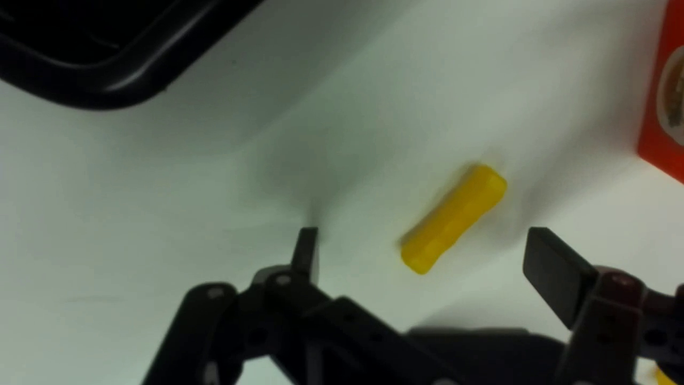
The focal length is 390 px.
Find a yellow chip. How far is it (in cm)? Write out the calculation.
Position in the image: (453, 218)
Endpoints: (408, 265), (497, 173)
Apparent span = sqrt((497 - 408)**2 + (265 - 173)**2) = 128 px
Real span ~ 5.4 cm
Distance from the camera = focal length * real span / apparent span = 390 * 5.4 / 128 = 16.5 cm
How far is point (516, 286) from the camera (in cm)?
19.0
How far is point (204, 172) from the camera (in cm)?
15.9
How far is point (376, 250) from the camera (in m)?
0.178
